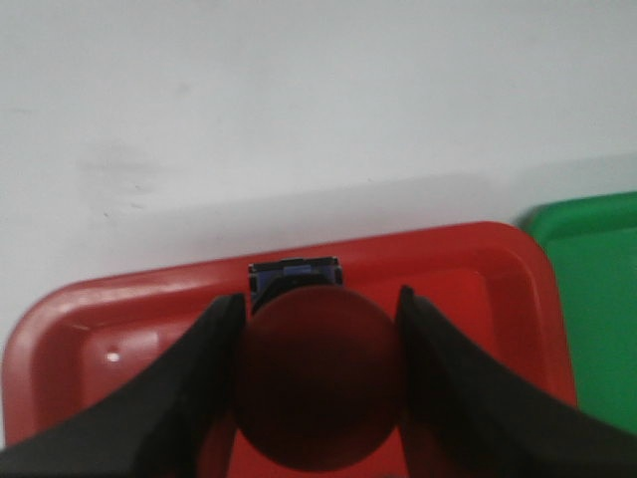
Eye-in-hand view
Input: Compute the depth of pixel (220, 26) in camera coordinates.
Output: 26.7 cm.
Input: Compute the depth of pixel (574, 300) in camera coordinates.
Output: 28.8 cm.
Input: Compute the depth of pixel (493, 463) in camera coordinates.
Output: 6.5 cm.
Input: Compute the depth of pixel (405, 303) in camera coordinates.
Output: 11.0 cm.
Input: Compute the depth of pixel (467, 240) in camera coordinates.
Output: 24.8 cm.
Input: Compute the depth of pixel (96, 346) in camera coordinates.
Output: 23.4 cm.
